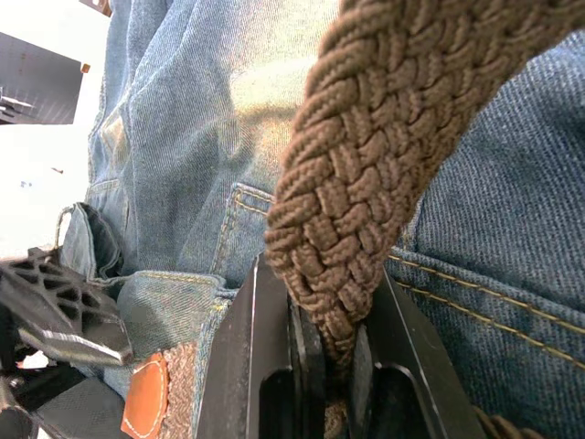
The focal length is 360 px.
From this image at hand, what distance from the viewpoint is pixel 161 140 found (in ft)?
0.588

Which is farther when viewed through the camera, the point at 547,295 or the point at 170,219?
the point at 170,219

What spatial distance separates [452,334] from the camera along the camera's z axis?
0.273 ft

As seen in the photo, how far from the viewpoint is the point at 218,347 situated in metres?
0.065

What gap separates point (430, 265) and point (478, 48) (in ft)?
0.180

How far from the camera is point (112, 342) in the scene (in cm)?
13.9

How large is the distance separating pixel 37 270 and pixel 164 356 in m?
0.070

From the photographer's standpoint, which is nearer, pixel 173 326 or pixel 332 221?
pixel 332 221

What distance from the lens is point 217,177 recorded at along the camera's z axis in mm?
157

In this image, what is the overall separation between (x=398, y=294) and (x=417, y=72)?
42 millimetres

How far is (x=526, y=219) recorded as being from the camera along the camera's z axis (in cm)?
8.0

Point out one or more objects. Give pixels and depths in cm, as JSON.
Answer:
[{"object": "denim shorts", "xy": [182, 127], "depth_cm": 17.3}, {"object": "braided belt", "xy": [385, 155], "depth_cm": 5.7}]

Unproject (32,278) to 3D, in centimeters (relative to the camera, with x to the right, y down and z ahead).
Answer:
(-11.2, 2.7, 15.1)

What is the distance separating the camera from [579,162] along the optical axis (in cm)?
7.6

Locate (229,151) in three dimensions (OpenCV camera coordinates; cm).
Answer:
(-2.6, -2.7, 15.1)

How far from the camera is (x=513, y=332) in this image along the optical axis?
0.249 ft

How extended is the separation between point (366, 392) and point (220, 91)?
13.8cm
